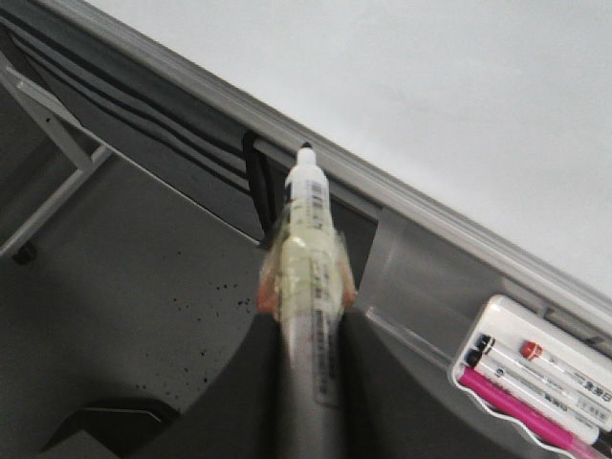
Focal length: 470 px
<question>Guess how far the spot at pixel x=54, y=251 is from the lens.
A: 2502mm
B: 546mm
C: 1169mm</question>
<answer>C</answer>
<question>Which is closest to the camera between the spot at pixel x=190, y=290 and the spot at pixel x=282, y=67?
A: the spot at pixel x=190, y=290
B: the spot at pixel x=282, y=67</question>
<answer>B</answer>
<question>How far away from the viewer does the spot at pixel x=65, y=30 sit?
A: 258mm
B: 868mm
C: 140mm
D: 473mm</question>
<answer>D</answer>
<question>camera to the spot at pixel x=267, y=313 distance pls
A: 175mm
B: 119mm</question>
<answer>B</answer>
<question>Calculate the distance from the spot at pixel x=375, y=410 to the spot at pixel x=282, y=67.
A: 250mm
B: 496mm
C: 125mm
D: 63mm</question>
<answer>A</answer>
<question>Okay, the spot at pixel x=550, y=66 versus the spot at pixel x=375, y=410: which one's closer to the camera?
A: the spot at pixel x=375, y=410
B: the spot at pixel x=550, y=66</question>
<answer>A</answer>
